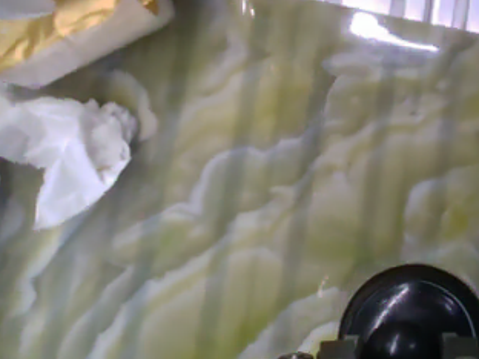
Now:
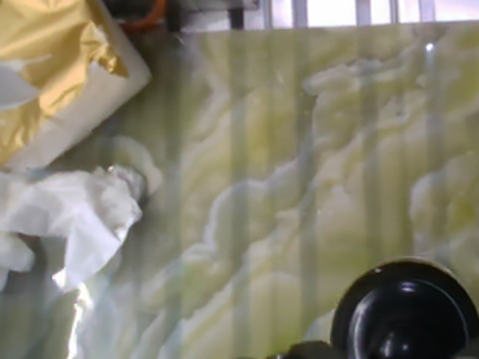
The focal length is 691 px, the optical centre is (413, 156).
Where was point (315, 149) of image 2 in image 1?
[323, 130]
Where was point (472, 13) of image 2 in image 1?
out of view
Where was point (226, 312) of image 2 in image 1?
[200, 279]
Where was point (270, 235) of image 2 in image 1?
[261, 208]
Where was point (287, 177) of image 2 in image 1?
[290, 152]
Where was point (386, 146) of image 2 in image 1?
[394, 143]
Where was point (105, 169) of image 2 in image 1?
[99, 104]
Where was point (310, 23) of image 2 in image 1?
[344, 2]
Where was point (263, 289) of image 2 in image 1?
[243, 262]
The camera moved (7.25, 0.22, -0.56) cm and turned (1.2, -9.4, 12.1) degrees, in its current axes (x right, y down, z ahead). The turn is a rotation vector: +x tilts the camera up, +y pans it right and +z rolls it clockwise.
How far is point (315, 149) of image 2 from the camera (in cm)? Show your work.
In image 1: (323, 130)
Lens distortion: small
Without the rotation = (323, 130) rotated by (-1.2, 9.4, -12.1) degrees = (434, 152)
Disparity in x = 434 - 315 = 119 px
Pixels from centre = 434 - 413 = 21 px
Depth = (focal length * move right - pixels from centre * move ahead) / disparity = (691 * 7.25 - 21 * (-0.56)) / 119 = (5009.75 - (-11.76)) / 119 = 5021.51 / 119 = 42.2 cm
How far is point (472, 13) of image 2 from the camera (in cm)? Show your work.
In image 1: out of view, so can't triangulate
Depth: about 43.3 cm
